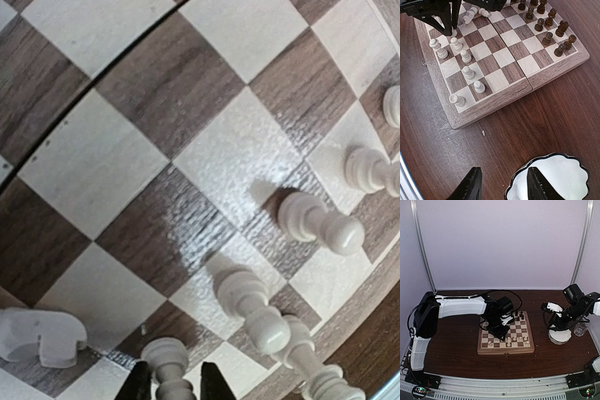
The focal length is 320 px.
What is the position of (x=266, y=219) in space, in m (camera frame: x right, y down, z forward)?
(0.021, 0.006, 0.097)

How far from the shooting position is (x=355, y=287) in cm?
11.7

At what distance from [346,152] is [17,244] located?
0.107 m

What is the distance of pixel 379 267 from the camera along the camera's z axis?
0.391 ft

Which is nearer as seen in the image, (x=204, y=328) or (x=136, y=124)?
(x=136, y=124)

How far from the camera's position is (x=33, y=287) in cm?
8.1

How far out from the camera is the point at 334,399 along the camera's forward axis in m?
0.071

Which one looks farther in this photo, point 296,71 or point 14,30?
point 296,71

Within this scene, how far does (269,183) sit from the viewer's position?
0.094 meters

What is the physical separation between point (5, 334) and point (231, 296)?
2.60 inches

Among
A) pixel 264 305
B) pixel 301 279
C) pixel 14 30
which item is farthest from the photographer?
pixel 301 279

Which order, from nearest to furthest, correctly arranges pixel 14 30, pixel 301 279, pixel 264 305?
pixel 14 30, pixel 264 305, pixel 301 279

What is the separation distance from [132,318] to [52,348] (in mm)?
28

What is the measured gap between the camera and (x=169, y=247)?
0.295 feet

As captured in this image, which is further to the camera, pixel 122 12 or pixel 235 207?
pixel 235 207

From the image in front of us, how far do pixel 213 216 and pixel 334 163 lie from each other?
0.147 ft

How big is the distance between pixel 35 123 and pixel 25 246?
0.034m

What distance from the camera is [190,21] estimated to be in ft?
0.249

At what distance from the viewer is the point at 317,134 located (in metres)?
0.095

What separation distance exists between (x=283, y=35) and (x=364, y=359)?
0.199m

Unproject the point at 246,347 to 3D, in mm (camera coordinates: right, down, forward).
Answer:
(18, 55, 109)

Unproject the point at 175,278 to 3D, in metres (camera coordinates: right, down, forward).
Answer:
(-0.007, 0.024, 0.093)

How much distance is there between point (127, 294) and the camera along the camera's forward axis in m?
0.090
